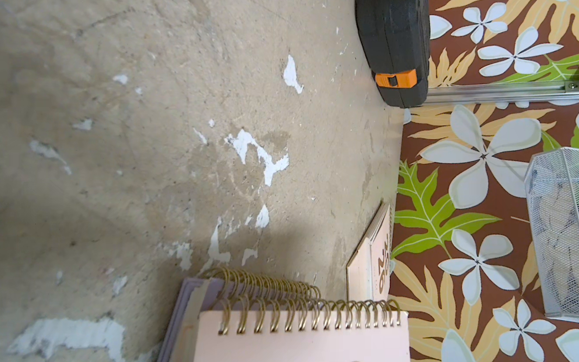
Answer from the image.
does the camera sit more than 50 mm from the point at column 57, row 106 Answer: Yes.
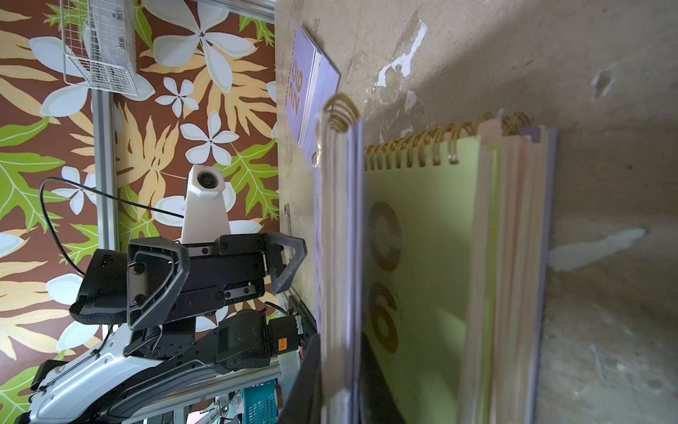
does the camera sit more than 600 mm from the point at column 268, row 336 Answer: No.
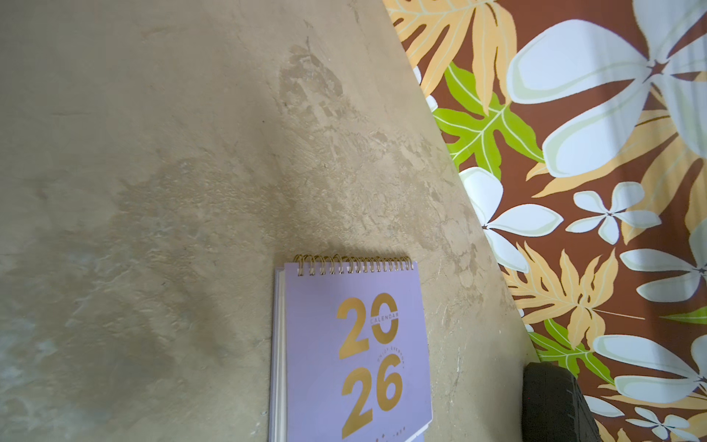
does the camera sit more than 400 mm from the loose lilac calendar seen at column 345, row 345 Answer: No.
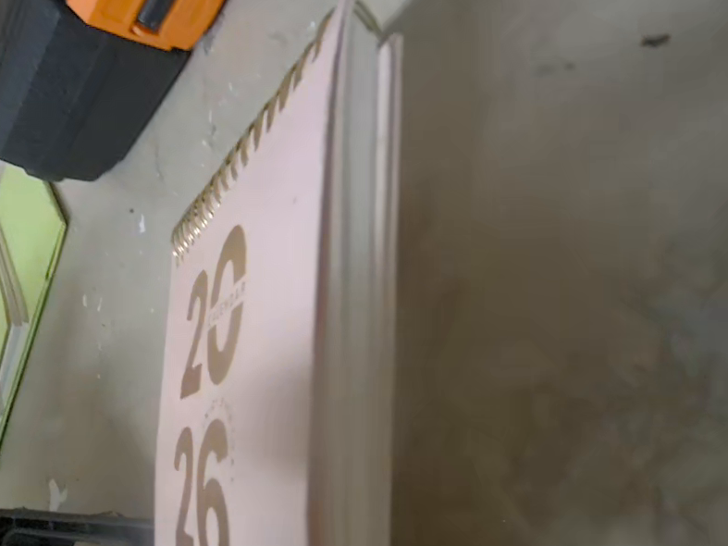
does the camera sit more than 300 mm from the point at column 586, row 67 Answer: No.
